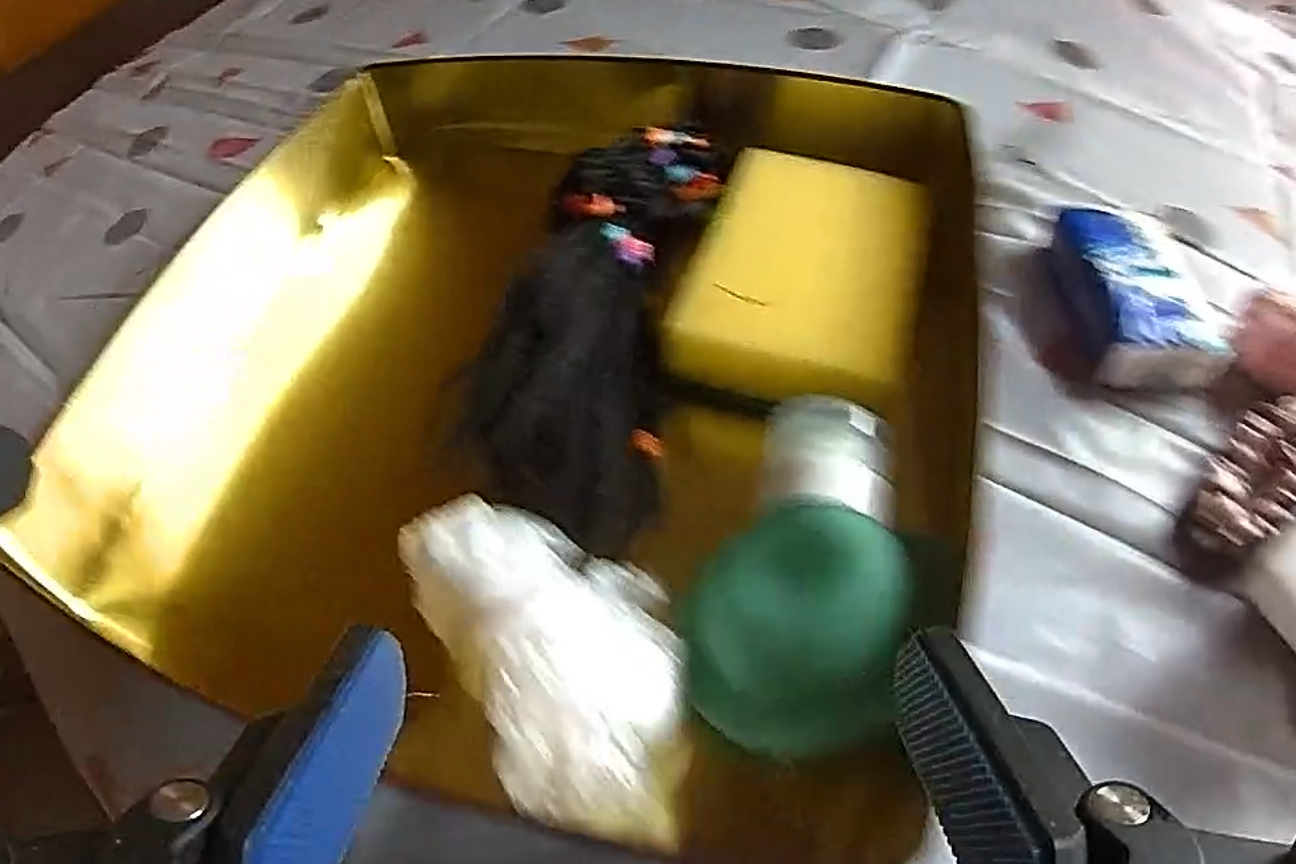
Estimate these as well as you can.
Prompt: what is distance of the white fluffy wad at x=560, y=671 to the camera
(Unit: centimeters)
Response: 16.4 centimeters.

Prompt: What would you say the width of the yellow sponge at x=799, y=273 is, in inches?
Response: 2.9 inches.

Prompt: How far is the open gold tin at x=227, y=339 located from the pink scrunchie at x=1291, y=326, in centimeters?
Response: 42.3 centimeters.

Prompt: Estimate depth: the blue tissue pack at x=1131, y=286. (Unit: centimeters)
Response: 25.6 centimeters.

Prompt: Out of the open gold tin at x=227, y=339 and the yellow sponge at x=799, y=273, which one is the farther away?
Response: The open gold tin.

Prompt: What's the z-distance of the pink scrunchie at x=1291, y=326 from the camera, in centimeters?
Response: 24.0 centimeters.

